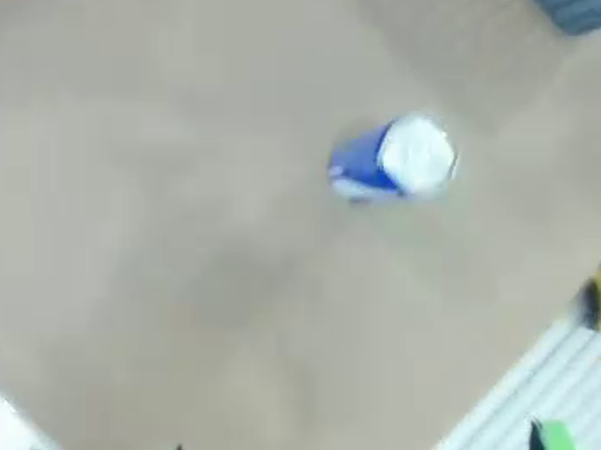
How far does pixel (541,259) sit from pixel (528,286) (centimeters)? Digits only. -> 2.9
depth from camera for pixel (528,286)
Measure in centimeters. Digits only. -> 53.0
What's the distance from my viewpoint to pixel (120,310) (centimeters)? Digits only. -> 45.9
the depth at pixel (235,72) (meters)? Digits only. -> 0.478
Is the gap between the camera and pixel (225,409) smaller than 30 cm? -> no
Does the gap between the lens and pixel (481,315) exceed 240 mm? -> yes
